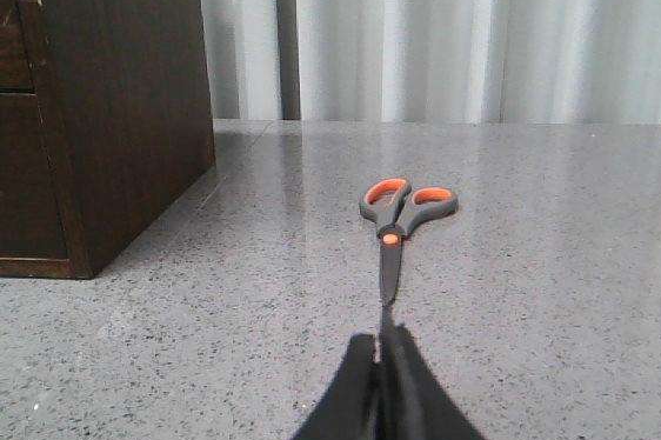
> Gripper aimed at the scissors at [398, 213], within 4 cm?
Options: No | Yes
No
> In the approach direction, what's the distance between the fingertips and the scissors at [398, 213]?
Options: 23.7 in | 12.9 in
12.9 in
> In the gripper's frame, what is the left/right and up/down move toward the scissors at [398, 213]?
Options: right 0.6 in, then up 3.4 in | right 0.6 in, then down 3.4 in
right 0.6 in, then down 3.4 in
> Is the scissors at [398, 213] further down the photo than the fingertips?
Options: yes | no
no
